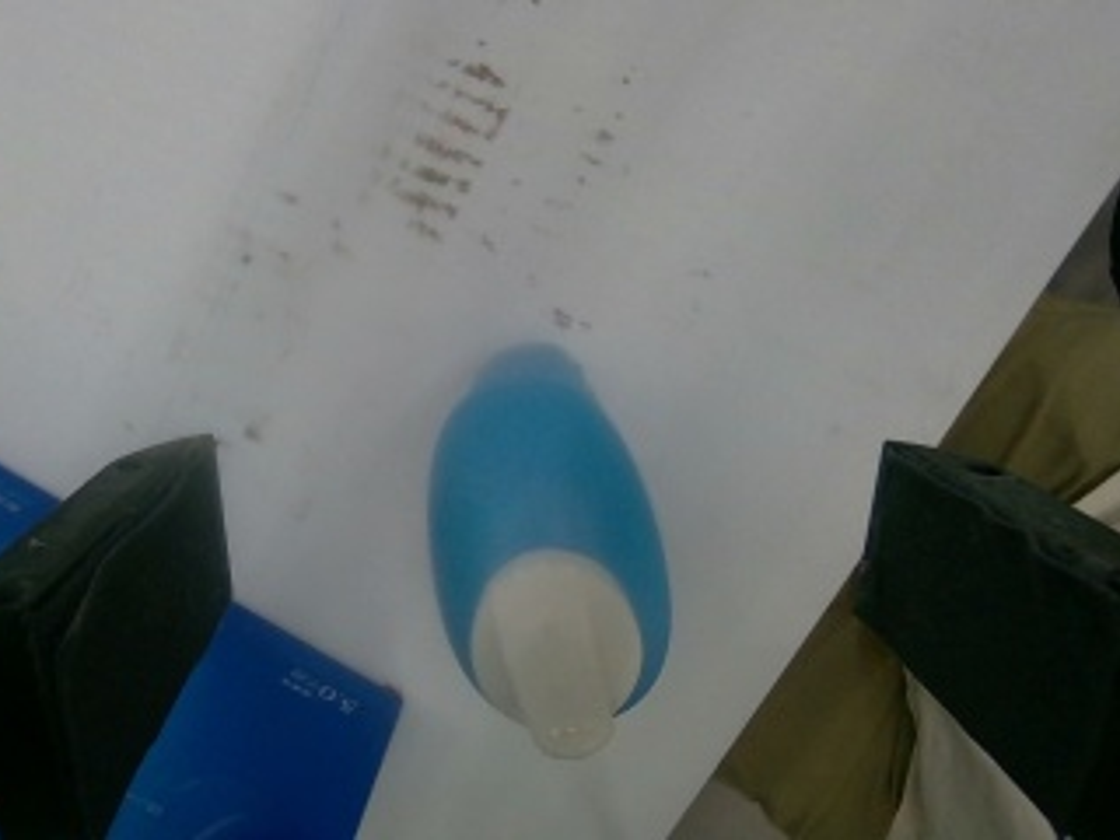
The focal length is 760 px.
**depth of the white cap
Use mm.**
139 mm

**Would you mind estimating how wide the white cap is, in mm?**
33 mm

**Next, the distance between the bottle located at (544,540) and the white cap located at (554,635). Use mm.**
24 mm

